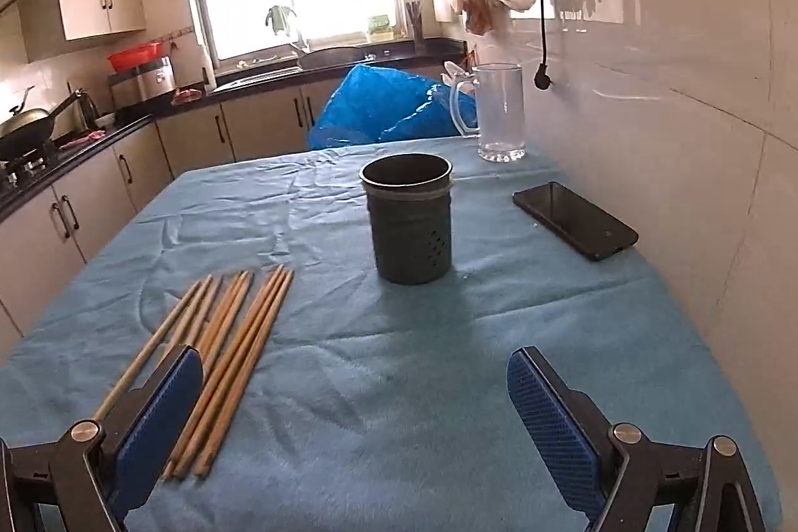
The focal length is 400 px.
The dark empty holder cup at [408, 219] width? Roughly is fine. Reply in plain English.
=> Width-wise, the dark empty holder cup at [408, 219] comes in at 7 centimeters.
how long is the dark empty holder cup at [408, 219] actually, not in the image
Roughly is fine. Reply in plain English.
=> The span of the dark empty holder cup at [408, 219] along its longest direction is 13 centimeters.
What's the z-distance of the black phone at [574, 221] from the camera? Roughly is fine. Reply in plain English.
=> The camera sees the black phone at [574, 221] at a depth of 39 centimeters.
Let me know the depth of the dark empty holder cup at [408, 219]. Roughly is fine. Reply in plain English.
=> The dark empty holder cup at [408, 219] has a depth from the camera of 32 centimeters.
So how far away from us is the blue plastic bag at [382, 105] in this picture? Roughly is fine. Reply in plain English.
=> From where the picture was taken, the blue plastic bag at [382, 105] is about 96 centimeters away.
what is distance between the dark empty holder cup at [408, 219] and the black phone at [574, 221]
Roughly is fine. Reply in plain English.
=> A string stretched from the dark empty holder cup at [408, 219] to the black phone at [574, 221] would measure 21 centimeters.
